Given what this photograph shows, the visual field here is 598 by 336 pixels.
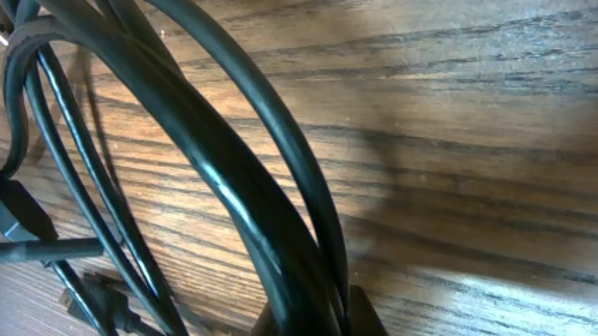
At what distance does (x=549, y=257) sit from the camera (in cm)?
8.2

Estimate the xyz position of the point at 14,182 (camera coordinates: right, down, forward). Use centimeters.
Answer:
(-10.7, 0.5, 18.3)

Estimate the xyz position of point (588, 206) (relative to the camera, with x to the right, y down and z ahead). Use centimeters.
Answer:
(5.0, 0.7, 7.5)

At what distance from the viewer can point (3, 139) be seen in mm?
192

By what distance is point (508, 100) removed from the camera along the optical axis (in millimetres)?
75

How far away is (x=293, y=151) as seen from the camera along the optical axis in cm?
8.0

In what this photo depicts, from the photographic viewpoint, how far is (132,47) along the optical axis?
0.072 m

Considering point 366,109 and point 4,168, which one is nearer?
point 366,109

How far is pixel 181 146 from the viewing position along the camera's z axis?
69 millimetres

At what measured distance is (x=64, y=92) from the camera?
142mm

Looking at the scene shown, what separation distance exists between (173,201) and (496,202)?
94 millimetres

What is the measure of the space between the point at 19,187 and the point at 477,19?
17.7cm

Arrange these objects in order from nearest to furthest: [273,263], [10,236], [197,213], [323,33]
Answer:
[273,263] < [323,33] < [197,213] < [10,236]

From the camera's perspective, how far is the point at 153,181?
14.4cm

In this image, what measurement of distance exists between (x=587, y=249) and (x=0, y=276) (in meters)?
0.280

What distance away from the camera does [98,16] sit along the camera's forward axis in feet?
0.246

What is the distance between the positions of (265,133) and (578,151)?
0.215 ft

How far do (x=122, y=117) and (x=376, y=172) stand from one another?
83 millimetres

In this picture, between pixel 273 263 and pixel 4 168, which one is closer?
pixel 273 263

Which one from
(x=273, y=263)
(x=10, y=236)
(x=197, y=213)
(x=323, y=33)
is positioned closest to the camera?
(x=273, y=263)

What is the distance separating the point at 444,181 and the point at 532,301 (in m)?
0.029

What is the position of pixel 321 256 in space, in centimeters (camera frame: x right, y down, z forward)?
(0.4, 1.4, 7.5)
